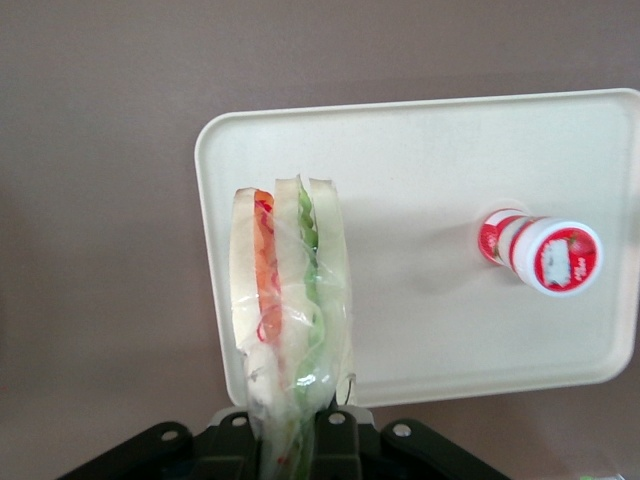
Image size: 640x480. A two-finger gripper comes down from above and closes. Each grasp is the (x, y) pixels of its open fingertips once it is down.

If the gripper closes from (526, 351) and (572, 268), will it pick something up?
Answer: No

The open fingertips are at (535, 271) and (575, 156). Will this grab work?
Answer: No

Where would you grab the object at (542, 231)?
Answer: [[515, 293], [560, 202]]

